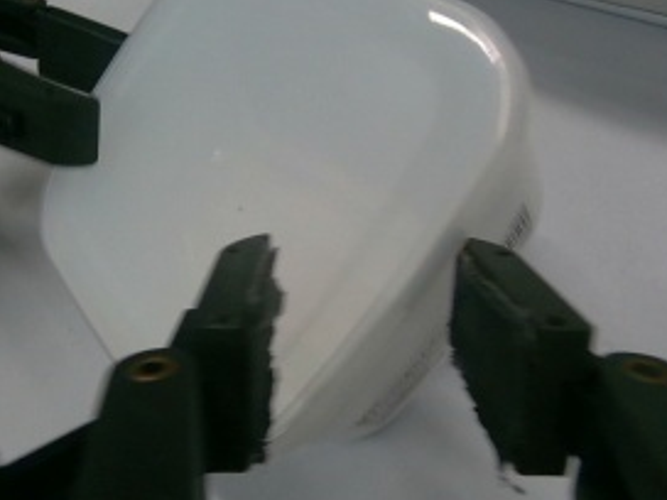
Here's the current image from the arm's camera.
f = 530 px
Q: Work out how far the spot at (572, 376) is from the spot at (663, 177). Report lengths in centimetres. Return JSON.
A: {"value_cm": 12.8}
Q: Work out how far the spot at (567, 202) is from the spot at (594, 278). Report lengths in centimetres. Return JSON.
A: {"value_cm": 2.8}
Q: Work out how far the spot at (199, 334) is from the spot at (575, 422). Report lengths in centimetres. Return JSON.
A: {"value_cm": 5.2}
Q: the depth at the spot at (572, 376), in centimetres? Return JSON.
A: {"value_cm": 7.2}
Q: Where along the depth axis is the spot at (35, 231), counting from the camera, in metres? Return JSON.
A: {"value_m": 0.256}
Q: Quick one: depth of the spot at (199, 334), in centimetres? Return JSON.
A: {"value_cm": 7.1}
